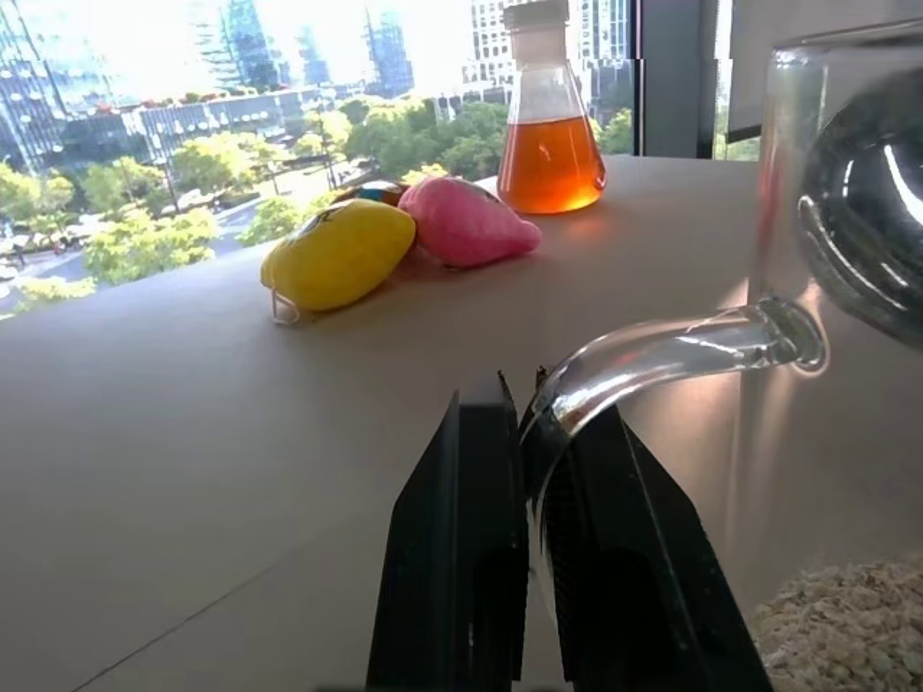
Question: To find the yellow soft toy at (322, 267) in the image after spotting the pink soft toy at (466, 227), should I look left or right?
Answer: left

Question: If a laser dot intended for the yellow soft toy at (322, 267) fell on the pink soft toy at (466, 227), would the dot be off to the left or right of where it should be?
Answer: right

